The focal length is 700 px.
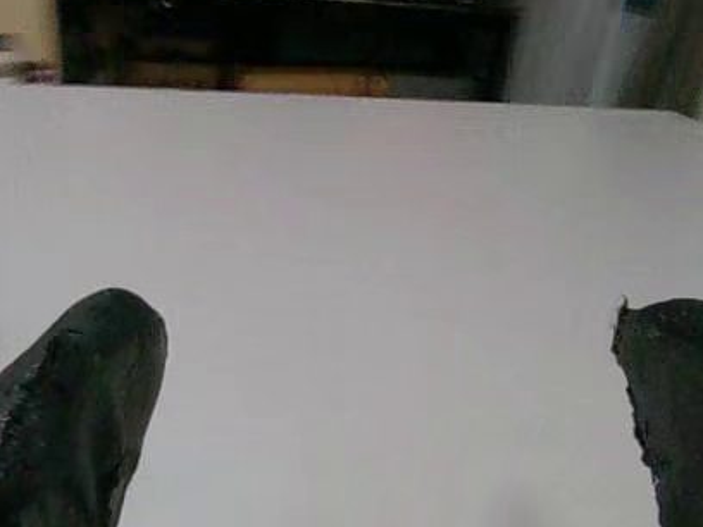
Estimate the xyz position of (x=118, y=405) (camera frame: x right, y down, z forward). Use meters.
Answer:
(-0.028, 0.017, 0.083)

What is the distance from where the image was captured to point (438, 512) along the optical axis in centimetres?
26.1

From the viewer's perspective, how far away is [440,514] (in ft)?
0.855

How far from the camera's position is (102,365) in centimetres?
8.1

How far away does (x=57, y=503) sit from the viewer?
0.221 ft

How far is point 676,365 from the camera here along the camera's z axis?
8.6 centimetres

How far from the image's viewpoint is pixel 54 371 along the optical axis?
73mm

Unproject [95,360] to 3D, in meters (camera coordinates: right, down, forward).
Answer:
(-0.029, 0.011, 0.079)

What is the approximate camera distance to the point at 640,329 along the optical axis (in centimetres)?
9.8

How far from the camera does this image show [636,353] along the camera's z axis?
97mm

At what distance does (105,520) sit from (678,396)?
0.228 feet

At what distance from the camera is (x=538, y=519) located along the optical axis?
0.860 ft

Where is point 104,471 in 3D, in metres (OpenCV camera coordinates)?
(-0.028, 0.023, 0.077)
